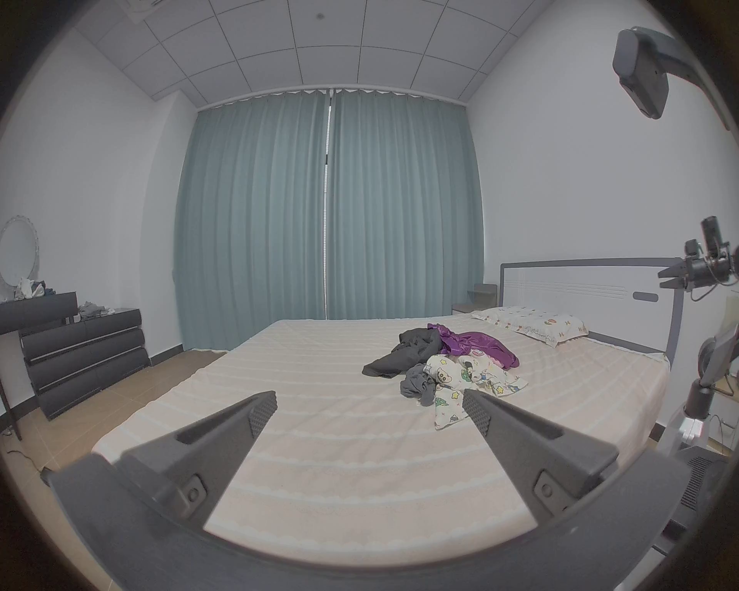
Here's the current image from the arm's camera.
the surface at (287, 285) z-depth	1739 millimeters
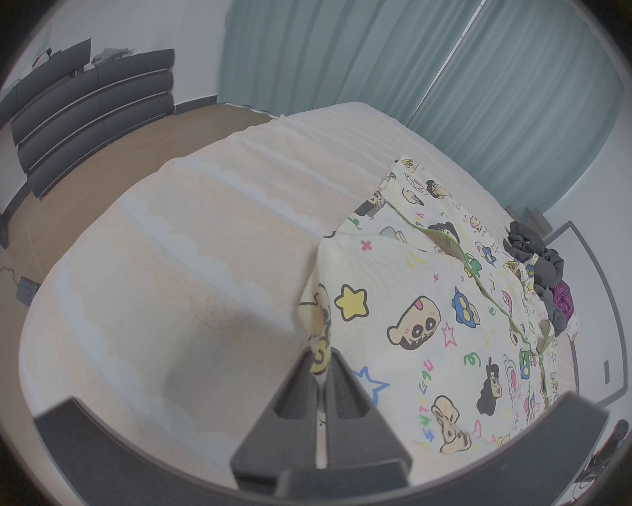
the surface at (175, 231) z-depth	99 millimeters
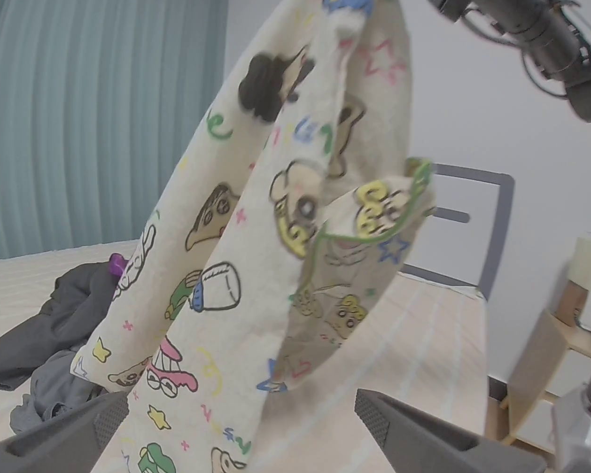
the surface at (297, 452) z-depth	210 millimeters
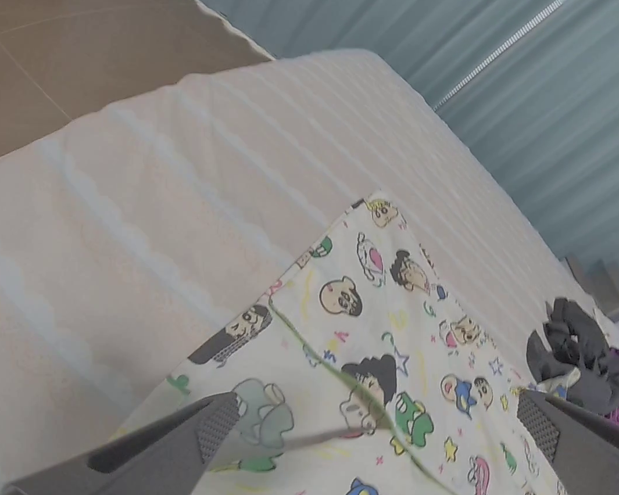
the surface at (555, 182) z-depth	1185 millimeters
